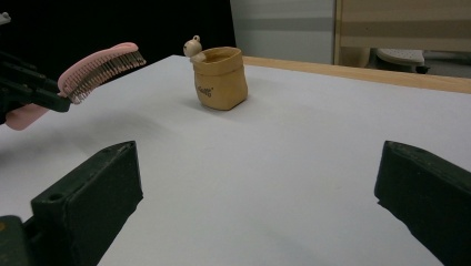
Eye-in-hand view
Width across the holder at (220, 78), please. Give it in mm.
78 mm
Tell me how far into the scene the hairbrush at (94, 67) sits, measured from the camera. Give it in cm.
30.9 cm
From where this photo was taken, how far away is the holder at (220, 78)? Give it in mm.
339 mm
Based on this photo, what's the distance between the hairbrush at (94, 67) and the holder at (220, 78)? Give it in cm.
16.3 cm
